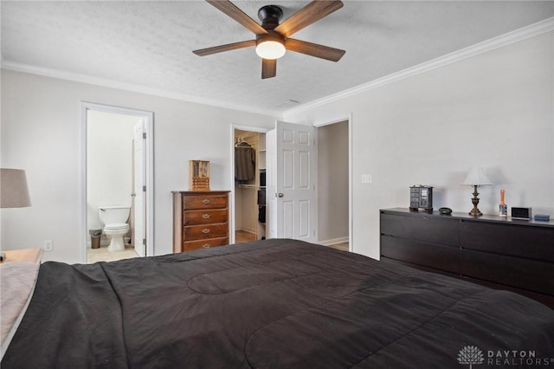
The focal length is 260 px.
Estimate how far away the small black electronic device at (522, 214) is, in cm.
217.4
